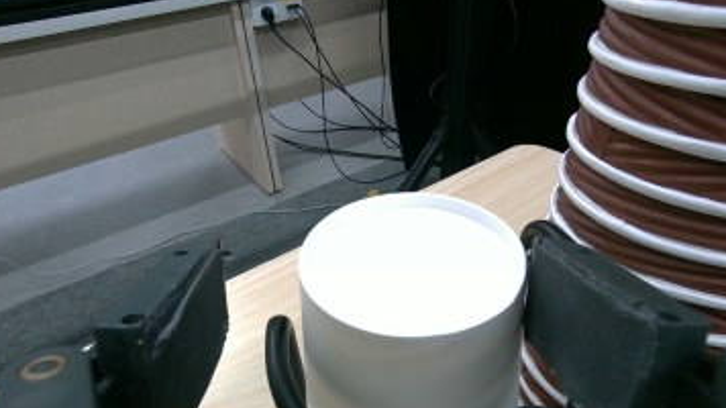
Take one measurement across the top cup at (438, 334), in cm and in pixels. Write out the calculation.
Actual size ~ 4.5 cm
Edges: (302, 334), (521, 334)
Size in pixels = 521 - 302 = 219 px
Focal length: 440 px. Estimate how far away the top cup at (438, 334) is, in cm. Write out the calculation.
Depth = focal length * actual size / size in pixels = 440 * 4.5 / 219 = 9.0 cm
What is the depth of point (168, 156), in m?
2.04
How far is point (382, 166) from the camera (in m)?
1.80
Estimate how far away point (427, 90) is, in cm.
136.6
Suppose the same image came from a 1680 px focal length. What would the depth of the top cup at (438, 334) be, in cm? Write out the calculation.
Depth = focal length * actual size / size in pixels = 1680 * 4.5 / 219 = 34.5 cm
